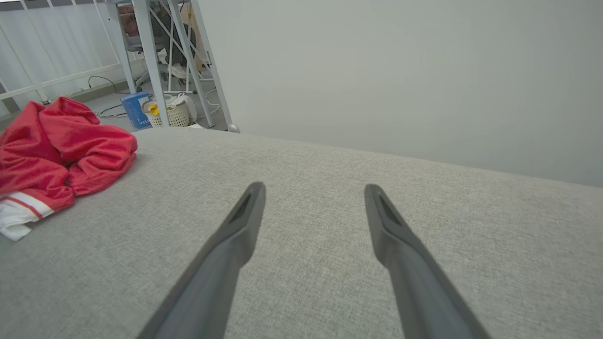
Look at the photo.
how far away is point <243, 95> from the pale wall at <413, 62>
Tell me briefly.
About 41.7 centimetres.
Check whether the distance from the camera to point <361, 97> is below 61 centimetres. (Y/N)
Y.
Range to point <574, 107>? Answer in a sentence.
I'd say 31.2 centimetres.
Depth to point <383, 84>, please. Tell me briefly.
Maybe 43.7 centimetres.
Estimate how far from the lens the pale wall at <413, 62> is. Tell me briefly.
39.3 centimetres or so.
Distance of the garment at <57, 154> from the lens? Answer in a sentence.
Its depth is about 29.5 centimetres.
